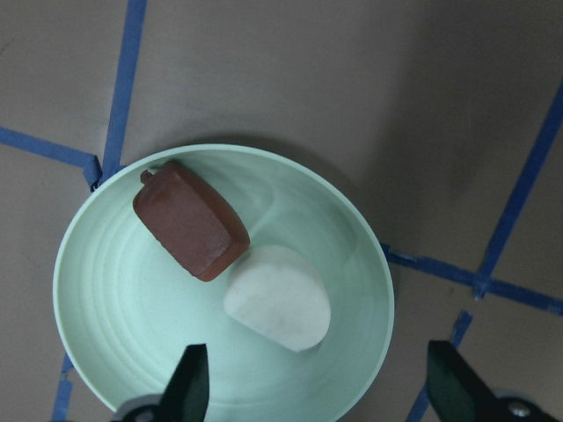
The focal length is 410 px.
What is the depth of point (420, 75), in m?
0.212
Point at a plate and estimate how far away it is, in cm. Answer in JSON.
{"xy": [129, 308], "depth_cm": 25.0}
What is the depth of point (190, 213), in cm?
19.4
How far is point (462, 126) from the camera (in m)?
0.218
